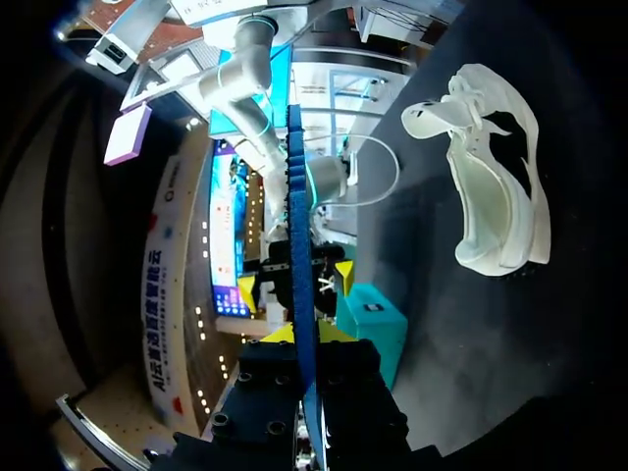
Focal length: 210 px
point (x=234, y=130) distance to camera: 4.6 feet
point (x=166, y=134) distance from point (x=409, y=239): 19.7 feet
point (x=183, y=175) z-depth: 15.1 feet
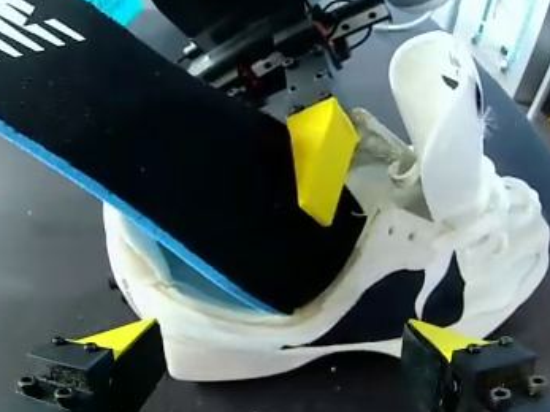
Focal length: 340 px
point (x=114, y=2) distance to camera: 1.5 feet
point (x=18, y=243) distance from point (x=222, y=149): 0.9 feet
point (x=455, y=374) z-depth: 0.2 feet
